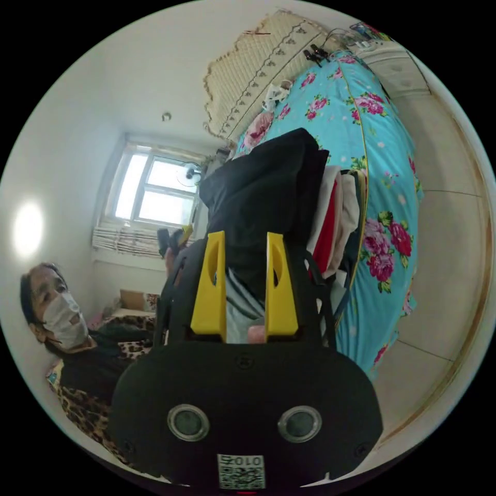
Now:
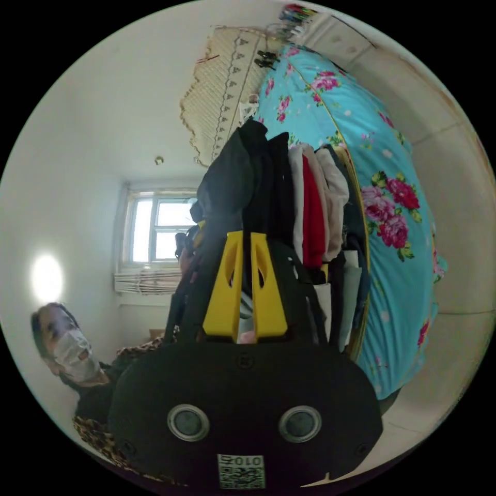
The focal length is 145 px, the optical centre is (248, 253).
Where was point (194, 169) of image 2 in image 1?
[200, 134]
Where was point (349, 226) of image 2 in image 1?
[347, 250]
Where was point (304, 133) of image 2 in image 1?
[329, 142]
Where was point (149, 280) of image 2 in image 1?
[128, 239]
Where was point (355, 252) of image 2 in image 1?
[345, 273]
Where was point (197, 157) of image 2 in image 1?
[206, 123]
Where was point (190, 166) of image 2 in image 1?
[197, 130]
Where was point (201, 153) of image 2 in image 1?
[212, 120]
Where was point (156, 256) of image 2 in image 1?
[139, 215]
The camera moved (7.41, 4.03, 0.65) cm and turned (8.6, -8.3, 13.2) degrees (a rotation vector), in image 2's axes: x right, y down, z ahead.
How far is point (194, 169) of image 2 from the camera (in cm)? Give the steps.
Same point in image 1: (200, 134)
Lens distortion: too large to triangulate
Depth by eye: about 265.0 cm
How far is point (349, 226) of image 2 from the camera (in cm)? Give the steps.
Same point in image 1: (347, 250)
Lens distortion: too large to triangulate
Depth by eye: about 31.4 cm
